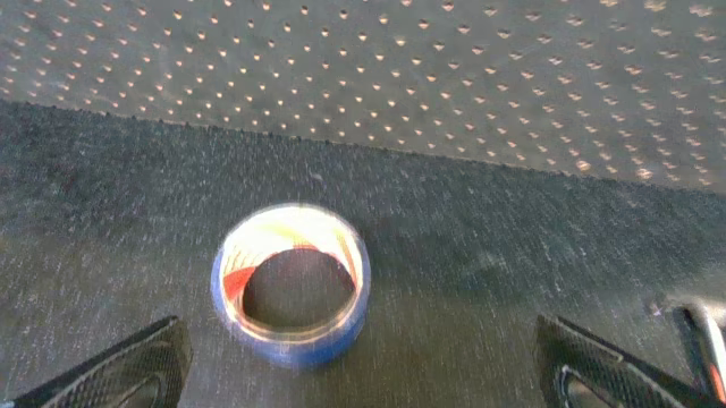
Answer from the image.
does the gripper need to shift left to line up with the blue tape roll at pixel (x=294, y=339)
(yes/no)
yes
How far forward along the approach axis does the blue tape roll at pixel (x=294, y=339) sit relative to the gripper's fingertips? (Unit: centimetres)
6.6 cm from the fingertips.
